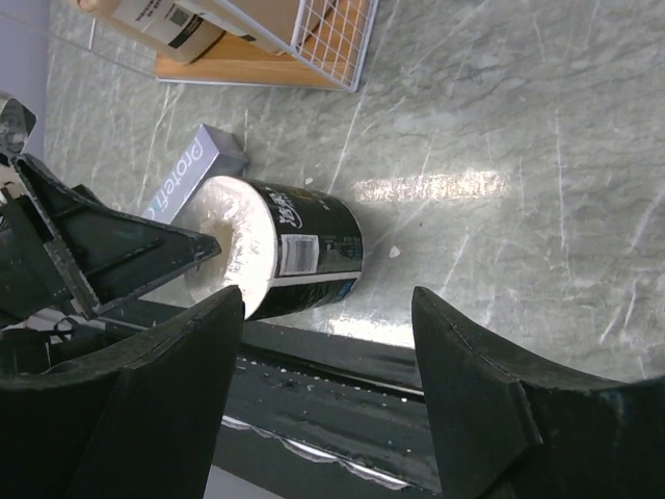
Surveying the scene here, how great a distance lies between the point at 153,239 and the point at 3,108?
4.84 inches

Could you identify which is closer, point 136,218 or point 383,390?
point 136,218

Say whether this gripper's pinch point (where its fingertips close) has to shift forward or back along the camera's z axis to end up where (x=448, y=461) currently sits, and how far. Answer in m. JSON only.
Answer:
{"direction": "back", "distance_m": 0.050}

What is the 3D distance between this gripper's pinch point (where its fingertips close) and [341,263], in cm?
15.6

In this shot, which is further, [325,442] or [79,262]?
[325,442]

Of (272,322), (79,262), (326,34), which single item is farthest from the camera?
(272,322)

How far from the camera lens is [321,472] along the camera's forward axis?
346 mm

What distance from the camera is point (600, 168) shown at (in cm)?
24.4

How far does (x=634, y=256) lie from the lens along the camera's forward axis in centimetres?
23.3

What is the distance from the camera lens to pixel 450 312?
4.53 inches

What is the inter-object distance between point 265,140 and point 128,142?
0.26 m

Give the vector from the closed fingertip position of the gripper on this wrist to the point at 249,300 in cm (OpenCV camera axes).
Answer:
(-5.2, 1.5, 10.8)

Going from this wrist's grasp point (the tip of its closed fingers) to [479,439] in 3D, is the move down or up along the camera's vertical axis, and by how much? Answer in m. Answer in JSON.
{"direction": "down", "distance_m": 0.018}

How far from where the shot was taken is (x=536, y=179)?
0.26 metres

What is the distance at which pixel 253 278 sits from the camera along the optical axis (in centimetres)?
25.5

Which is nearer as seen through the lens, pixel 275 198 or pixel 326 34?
pixel 275 198

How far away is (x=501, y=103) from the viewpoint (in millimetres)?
276

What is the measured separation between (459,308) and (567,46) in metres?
0.18

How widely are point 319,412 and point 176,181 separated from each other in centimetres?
26.6

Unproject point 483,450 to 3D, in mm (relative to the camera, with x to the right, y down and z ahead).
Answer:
(26, 37, 74)

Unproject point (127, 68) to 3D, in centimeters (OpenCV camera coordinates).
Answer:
(-28.6, -24.0, 54.1)

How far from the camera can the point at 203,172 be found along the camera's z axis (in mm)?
394

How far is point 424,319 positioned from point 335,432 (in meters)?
0.26

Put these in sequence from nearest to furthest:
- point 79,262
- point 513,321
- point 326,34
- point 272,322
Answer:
1. point 79,262
2. point 513,321
3. point 326,34
4. point 272,322

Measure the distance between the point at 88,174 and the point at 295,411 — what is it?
1.592ft

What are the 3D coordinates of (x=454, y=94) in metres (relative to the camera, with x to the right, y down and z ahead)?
(0.082, -0.111, 0.295)

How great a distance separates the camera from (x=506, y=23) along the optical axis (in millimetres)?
276
